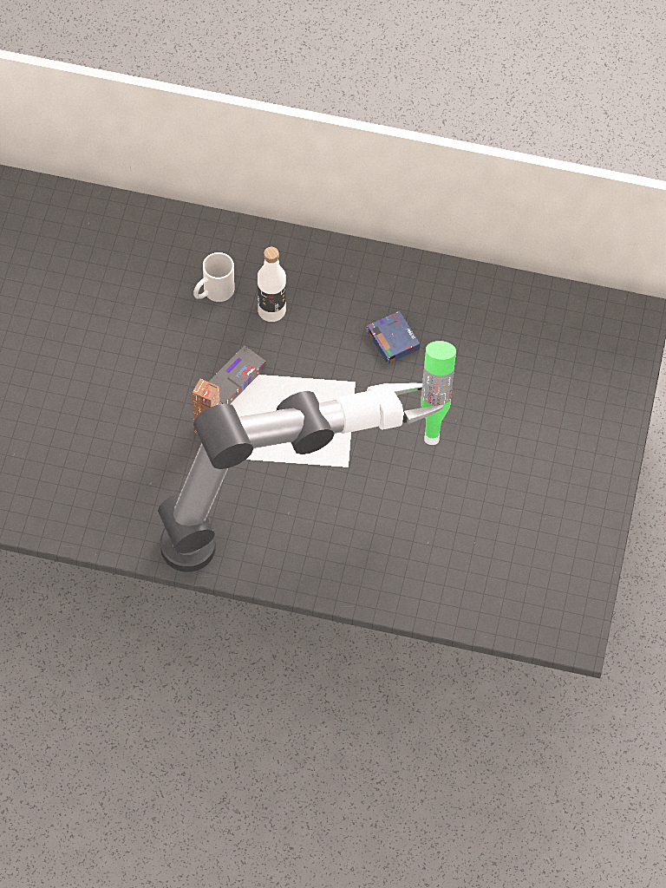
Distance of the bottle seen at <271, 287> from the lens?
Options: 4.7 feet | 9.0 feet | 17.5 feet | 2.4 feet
17.5 feet
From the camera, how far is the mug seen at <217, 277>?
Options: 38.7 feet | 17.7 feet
17.7 feet
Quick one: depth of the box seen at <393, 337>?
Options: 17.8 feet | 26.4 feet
17.8 feet
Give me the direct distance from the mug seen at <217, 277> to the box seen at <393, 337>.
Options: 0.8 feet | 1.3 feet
1.3 feet
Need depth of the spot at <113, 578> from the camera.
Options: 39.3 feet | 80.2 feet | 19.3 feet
19.3 feet
